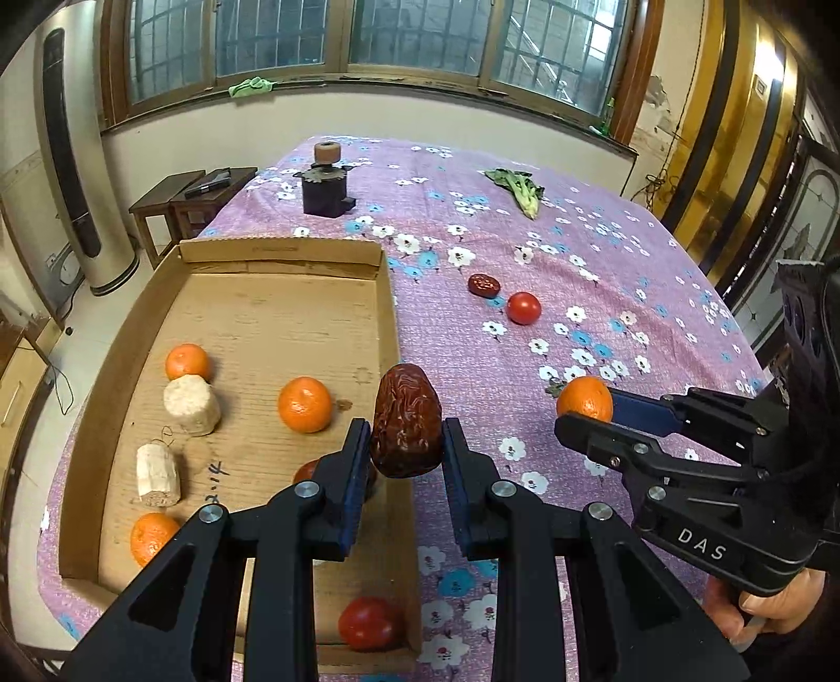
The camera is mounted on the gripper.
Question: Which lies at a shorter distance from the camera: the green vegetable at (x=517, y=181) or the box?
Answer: The box

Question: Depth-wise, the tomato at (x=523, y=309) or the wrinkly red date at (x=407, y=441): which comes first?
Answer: The wrinkly red date

